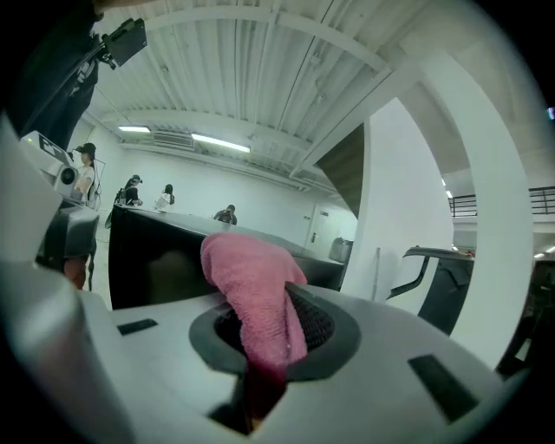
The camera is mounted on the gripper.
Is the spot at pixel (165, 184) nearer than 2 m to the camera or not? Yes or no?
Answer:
No.
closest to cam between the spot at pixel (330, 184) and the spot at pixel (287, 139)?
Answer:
The spot at pixel (287, 139).
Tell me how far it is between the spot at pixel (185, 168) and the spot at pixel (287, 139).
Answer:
Approximately 3.07 m.
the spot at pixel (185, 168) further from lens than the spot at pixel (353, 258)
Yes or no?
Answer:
Yes.
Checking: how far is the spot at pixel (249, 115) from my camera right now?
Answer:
Approximately 1.85 m.
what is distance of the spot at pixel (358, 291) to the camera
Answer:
Approximately 0.94 m.
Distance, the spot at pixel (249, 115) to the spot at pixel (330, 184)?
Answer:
Approximately 2.52 m.
